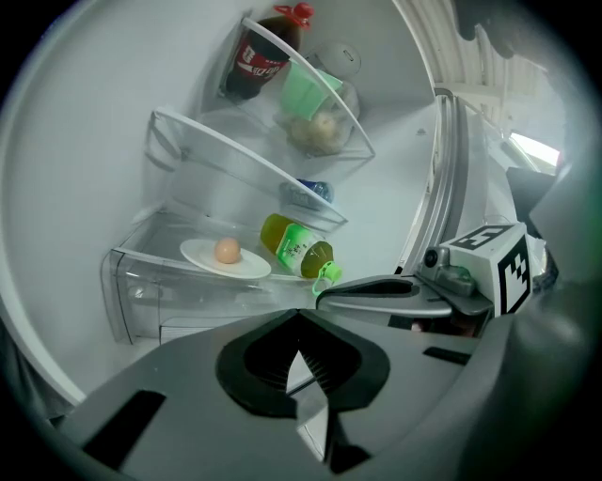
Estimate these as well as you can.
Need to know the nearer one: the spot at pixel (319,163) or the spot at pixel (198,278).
spot at pixel (198,278)
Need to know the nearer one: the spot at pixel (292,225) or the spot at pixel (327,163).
spot at pixel (292,225)
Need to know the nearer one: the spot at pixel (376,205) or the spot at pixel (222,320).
spot at pixel (222,320)
